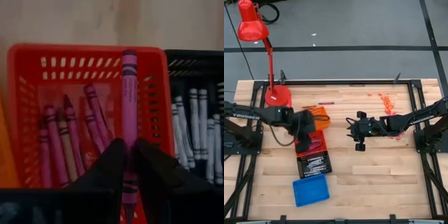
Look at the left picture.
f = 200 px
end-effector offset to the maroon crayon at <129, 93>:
Left by 3 mm, up by 30 mm, forward by 2 mm.
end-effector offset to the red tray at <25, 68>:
Left by 74 mm, up by 37 mm, forward by 50 mm.
